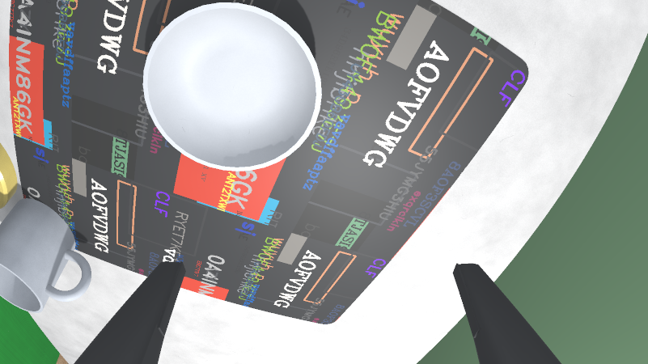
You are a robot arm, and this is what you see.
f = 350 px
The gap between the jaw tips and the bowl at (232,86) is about 15 centimeters.
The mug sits 29 centimeters from the gripper's fingertips.
